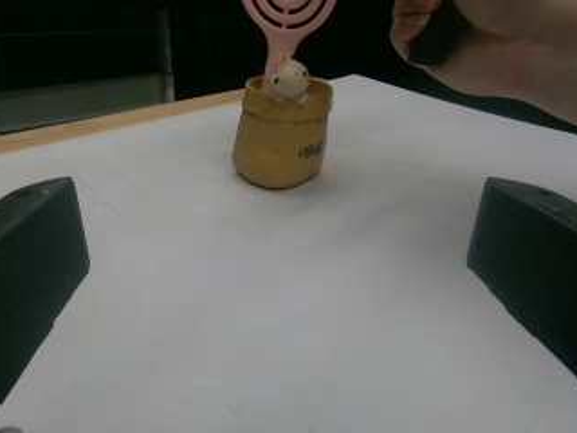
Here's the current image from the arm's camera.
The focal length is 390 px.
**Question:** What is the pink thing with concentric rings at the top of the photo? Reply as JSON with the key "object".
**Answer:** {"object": "hair brush or paddle-like item with a ringed round head"}

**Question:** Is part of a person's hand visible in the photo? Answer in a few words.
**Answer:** Yes, at the upper right.

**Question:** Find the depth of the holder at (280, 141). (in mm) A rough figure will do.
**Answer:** About 312 millimetres.

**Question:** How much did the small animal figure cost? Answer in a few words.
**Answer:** Can't tell from the photo.

